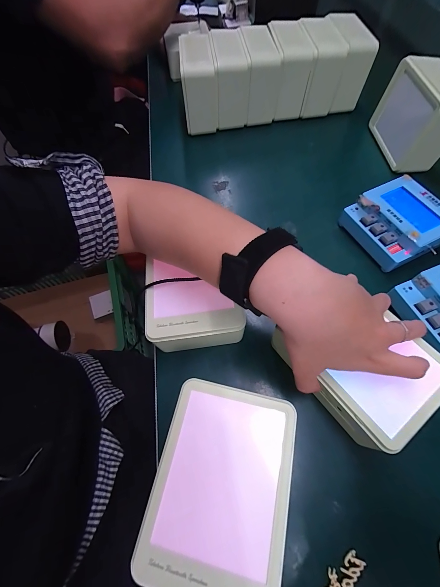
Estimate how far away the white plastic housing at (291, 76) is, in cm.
47.3
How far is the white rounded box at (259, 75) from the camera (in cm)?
46.4
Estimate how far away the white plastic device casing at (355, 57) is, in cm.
47.0
